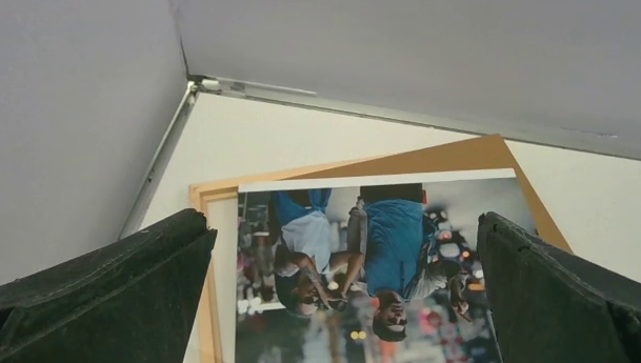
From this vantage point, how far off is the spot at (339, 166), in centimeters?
Roughly 65.1 centimeters
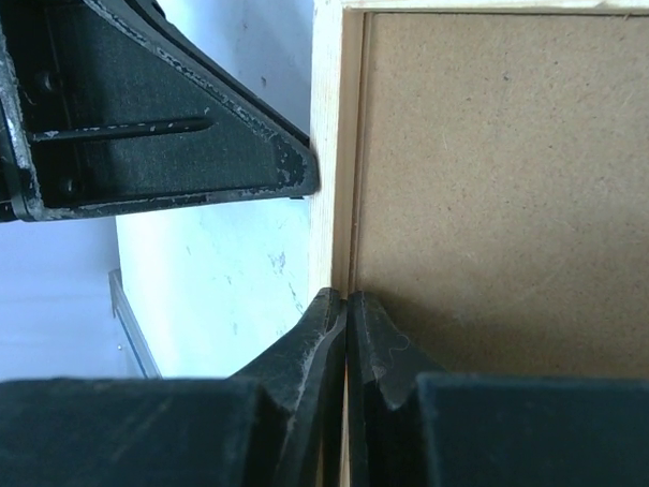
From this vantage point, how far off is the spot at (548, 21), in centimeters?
Roughly 8.6 centimeters
